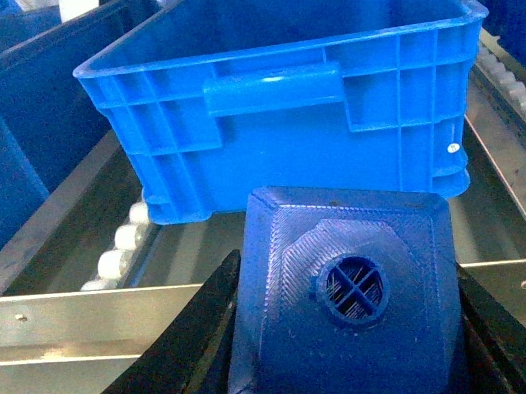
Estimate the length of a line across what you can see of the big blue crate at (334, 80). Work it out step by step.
True size ≈ 29.0 cm
Edge pixels: (95, 104), (469, 67)
Size in pixels = √((469 − 95)² + (104 − 67)²) = 376 px
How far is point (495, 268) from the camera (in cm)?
28.3
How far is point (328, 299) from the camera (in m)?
0.07
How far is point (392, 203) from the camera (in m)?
0.08
